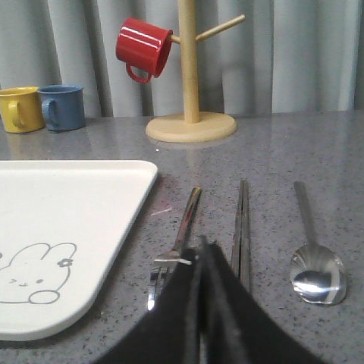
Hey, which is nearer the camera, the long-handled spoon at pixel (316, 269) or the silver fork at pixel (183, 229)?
the long-handled spoon
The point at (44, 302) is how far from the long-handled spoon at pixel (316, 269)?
18.3 centimetres
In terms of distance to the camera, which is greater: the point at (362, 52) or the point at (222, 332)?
the point at (362, 52)
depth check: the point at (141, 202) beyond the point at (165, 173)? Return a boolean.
false
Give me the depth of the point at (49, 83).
75.2 centimetres
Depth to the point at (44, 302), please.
25.2 centimetres
